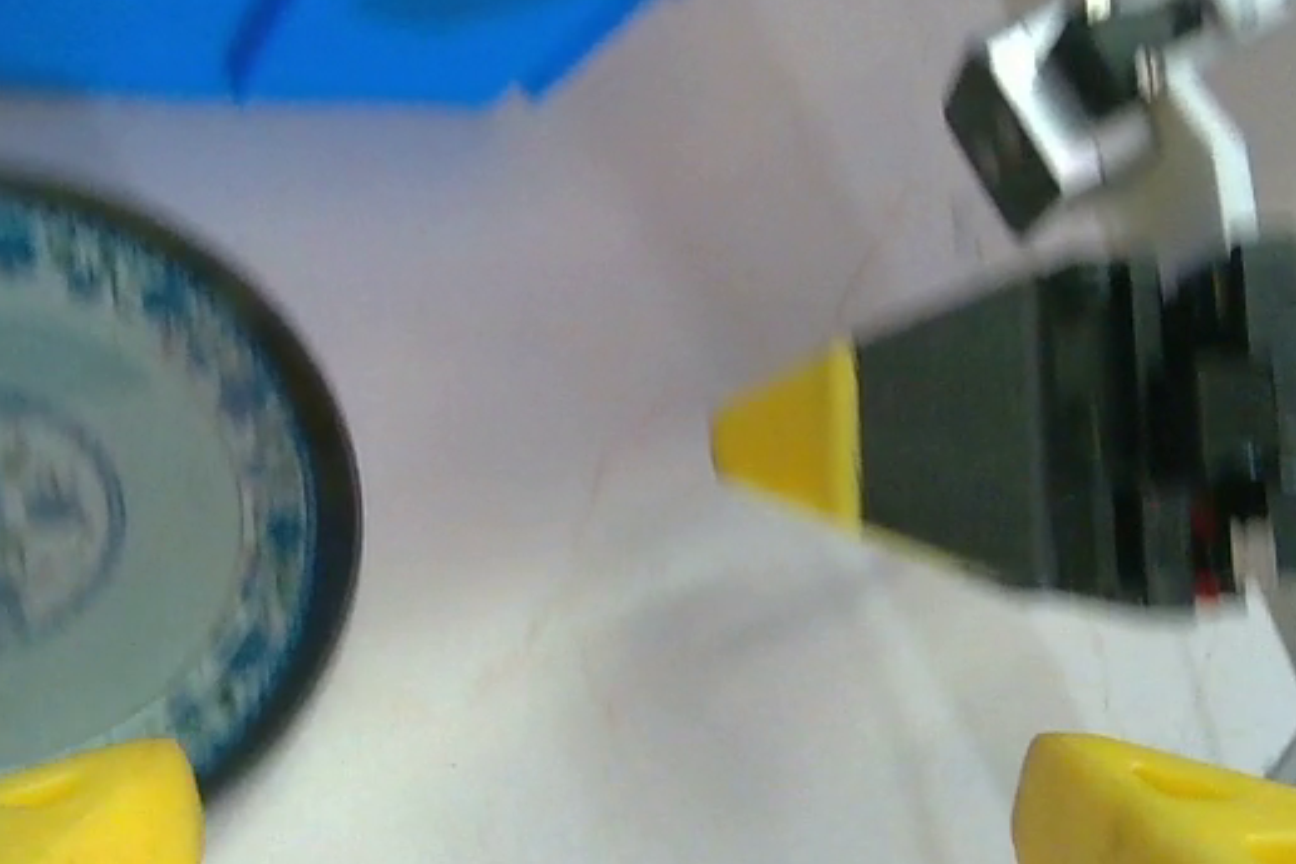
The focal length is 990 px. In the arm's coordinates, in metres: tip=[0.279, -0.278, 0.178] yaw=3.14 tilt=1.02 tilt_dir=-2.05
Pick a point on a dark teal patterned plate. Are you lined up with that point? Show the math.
Dark teal patterned plate: pixel (13, 501)
Going straight down, the gripper lands at: (176, 823)
Error right in the image ≈ -0.044 m
Error up in the image ≈ 0.063 m
Image right, in the arm's axes = (cos(yaw), sin(yaw)) = (cos(3.14), sin(3.14)) = (-1.000, 0.002)
Image up, in the arm's axes = (-sin(yaw), cos(yaw)) = (-0.002, -1.000)
Move = error right * image right + error up * image up = -0.044 * (-1.000, 0.002) + 0.063 * (-0.002, -1.000) = (0.044, -0.063) m
New position = tip + move = (0.279, -0.278) + (0.044, -0.063) = (0.323, -0.341) m
Length of the move = sqrt(0.044^2 + (-0.063)^2) = 0.077 m
Lined up (within 0.02 m)? 0.077 >= 0.02, so no
